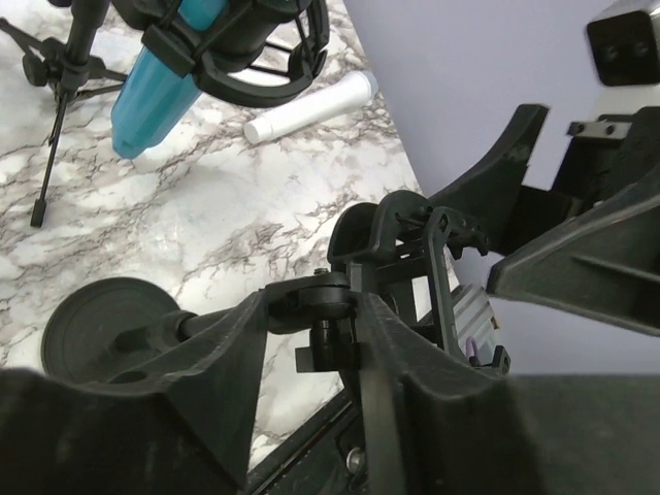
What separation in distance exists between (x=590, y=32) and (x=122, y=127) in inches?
10.74

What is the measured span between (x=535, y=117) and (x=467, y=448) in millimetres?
262

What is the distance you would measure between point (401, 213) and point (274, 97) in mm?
70

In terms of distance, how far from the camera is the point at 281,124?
1.570 feet

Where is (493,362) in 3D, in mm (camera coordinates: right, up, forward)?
(73, -50, 182)

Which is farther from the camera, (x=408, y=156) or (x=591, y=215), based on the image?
(x=408, y=156)

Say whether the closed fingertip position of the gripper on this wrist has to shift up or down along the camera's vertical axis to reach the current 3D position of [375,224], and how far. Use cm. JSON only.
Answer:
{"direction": "up", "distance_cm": 3.0}

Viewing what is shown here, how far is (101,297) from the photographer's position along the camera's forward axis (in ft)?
1.08

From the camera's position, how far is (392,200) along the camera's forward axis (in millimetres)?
173

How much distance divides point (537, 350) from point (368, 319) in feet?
2.28

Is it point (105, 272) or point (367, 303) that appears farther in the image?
point (105, 272)

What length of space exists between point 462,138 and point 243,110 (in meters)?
0.35

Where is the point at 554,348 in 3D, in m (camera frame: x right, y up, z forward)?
(0.374, -0.161, 0.676)

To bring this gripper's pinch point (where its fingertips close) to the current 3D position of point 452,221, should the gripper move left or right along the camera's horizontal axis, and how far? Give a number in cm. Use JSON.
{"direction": "right", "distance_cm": 6.0}

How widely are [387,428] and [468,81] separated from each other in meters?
0.64

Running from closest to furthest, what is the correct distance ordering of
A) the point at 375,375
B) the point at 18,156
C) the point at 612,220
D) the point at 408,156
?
the point at 375,375, the point at 612,220, the point at 18,156, the point at 408,156

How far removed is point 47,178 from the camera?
1.014 ft

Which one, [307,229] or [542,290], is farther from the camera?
[307,229]

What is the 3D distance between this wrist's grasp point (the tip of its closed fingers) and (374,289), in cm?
2.7

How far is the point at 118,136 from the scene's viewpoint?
24.0cm

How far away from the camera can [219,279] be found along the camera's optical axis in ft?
1.35

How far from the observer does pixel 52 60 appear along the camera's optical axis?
0.959 feet

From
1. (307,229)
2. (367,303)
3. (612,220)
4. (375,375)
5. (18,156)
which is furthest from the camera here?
(307,229)

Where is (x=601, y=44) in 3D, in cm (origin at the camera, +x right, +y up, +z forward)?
(15.3, 11.8, 22.7)

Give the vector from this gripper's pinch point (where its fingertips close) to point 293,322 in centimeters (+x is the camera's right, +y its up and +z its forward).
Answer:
(-0.8, -0.6, -0.4)

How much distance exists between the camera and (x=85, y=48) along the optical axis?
28.4 cm

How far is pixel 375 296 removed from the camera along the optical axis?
136 mm
